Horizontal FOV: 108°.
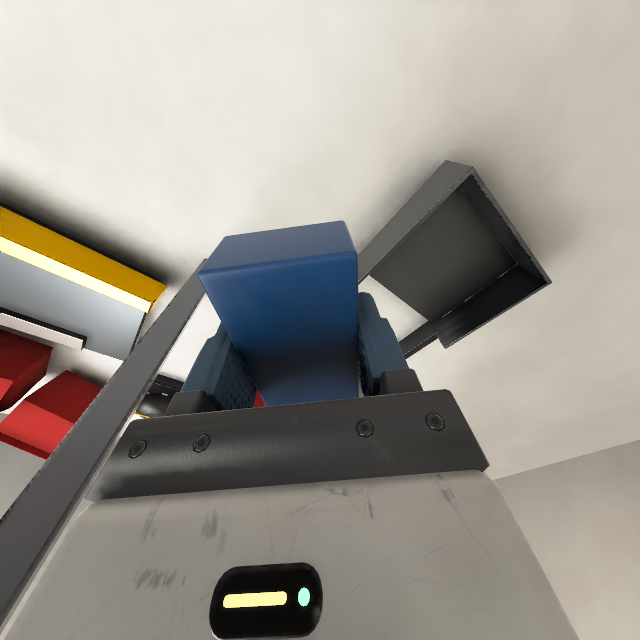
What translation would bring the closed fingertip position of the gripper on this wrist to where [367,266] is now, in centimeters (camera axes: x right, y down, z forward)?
(5.7, -5.7, 9.8)

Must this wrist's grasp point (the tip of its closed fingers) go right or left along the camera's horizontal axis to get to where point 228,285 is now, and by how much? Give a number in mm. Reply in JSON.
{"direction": "left", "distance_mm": 22}

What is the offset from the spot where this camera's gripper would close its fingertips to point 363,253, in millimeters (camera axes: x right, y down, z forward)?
(57, -76, 118)

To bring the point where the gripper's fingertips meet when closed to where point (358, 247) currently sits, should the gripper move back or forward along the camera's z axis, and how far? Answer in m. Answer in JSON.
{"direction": "forward", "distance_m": 0.134}

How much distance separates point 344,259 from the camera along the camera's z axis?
75 millimetres

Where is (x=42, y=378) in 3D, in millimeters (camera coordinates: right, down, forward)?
(-481, 101, 395)

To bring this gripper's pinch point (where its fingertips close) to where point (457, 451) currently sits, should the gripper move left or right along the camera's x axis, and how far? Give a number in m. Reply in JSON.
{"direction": "right", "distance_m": 0.041}

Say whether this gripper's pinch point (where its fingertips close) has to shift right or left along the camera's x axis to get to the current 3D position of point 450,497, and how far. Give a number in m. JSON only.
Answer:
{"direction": "right", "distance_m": 0.036}

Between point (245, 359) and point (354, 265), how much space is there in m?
0.065

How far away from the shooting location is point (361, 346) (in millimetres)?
95

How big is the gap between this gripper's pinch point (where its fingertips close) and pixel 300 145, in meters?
0.173

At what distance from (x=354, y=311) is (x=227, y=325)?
0.166ft

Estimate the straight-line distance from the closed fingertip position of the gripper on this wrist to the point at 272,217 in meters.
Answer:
0.161

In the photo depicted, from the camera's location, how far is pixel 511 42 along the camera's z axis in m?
0.168

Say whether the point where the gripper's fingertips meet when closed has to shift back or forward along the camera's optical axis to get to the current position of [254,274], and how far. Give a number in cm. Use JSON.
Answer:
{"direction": "back", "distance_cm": 5.4}

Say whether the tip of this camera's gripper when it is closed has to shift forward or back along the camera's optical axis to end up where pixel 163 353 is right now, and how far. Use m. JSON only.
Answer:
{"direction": "forward", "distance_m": 0.035}

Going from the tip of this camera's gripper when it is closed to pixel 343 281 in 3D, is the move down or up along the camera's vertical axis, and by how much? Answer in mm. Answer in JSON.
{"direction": "up", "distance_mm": 17}

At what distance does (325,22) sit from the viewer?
15.9 cm

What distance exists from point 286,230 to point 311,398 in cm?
8.8

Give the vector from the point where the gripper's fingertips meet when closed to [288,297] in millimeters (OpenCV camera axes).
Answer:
(-2, -12, -48)
